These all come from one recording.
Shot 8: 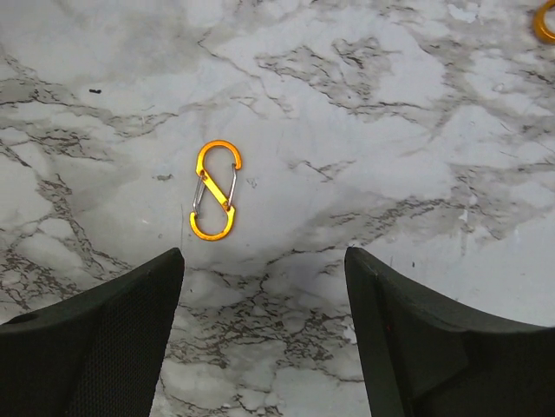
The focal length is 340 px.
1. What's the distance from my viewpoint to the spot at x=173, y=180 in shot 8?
17.8 centimetres.
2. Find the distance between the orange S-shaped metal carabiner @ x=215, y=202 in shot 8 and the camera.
17.7 centimetres.
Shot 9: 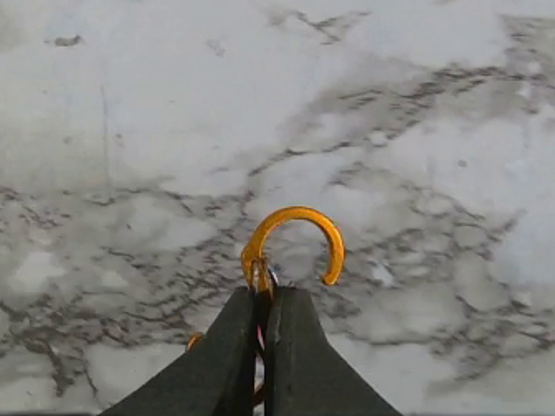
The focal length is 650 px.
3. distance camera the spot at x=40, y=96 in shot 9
20.3 centimetres.
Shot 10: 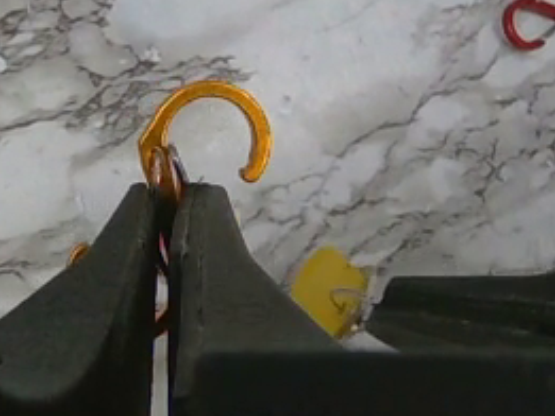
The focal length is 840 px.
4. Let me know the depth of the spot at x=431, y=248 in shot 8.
17.7 centimetres.
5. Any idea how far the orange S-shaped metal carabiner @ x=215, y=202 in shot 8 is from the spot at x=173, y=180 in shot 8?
2.5 centimetres.
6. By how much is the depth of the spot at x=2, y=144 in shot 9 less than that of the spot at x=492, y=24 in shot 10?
14.9 centimetres.
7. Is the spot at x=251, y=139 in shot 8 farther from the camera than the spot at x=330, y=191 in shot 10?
No.
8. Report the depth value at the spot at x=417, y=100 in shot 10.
33.4 centimetres.
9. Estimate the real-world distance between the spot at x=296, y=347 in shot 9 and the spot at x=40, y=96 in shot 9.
13.8 centimetres.
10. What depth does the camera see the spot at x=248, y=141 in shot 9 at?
21.4 centimetres.
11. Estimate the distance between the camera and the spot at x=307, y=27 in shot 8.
18.0 centimetres.
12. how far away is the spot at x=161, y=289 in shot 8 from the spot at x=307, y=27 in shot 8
15.0 centimetres.
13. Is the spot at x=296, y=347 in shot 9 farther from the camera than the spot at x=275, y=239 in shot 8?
No.
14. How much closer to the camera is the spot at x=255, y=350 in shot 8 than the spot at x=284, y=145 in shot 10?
13.6 centimetres.
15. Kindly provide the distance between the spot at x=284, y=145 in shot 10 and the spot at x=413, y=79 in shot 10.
6.3 centimetres.
